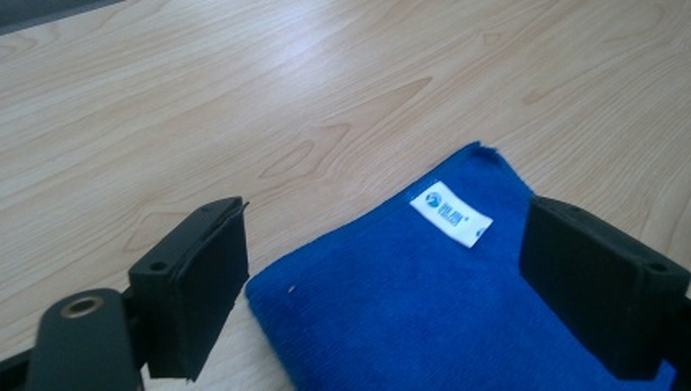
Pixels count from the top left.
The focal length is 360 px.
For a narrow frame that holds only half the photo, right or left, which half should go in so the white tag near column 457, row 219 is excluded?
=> left
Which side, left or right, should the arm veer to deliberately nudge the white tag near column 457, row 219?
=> right
